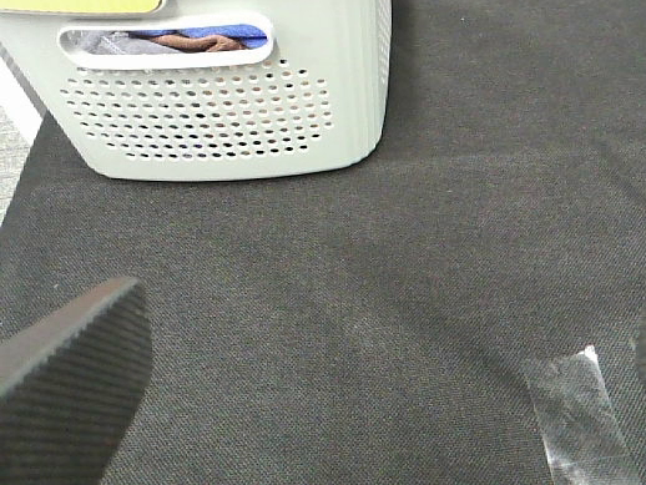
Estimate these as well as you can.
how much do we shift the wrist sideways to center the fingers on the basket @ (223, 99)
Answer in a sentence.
Relative to the jaws, the side-to-side position of the basket @ (223, 99) is 10.7 centimeters to the left.

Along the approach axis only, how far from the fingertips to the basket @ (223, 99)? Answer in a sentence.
The forward distance from the fingertips along the gripper's axis to the basket @ (223, 99) is 28.3 centimeters.

